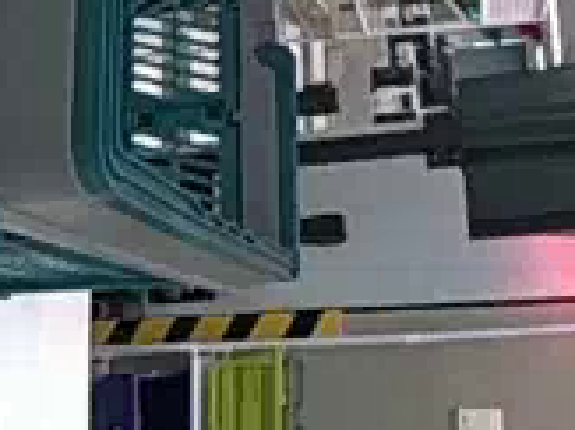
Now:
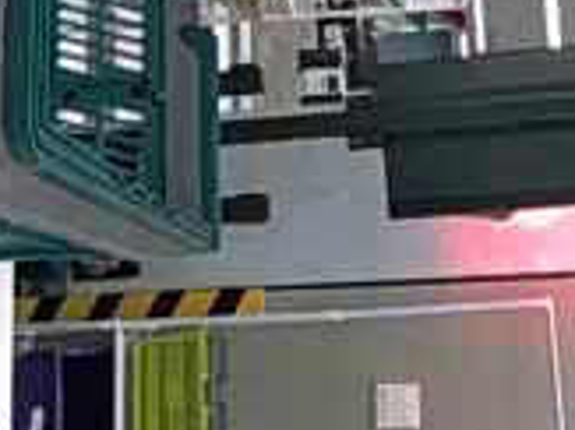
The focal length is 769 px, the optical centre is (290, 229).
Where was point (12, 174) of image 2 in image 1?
[82, 202]
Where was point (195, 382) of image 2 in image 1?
[272, 406]
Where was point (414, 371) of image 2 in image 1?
[497, 397]
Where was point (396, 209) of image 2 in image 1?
[477, 229]
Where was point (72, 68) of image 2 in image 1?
[148, 92]
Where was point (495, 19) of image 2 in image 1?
[572, 31]
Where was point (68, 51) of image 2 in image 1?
[144, 74]
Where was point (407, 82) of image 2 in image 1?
[489, 97]
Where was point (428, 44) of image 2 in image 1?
[504, 58]
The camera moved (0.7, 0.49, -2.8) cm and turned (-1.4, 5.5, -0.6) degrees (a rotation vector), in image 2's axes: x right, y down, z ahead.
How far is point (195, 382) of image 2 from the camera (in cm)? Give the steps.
Match in image 1: (272, 406)
Lens distortion: small
With the camera's turn undone = (272, 406) rotated by (1.4, -5.5, 0.6) degrees = (196, 387)
Shift in y = 387 - 382 = 5 px, too small to triangulate
Depth ~ 194.7 cm
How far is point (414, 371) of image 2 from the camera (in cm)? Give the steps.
Match in image 1: (497, 397)
Lens distortion: small
With the camera's turn undone = (497, 397) rotated by (1.4, -5.5, 0.6) degrees = (417, 376)
Shift in y = 376 - 371 = 5 px, too small to triangulate
Depth ~ 220.0 cm
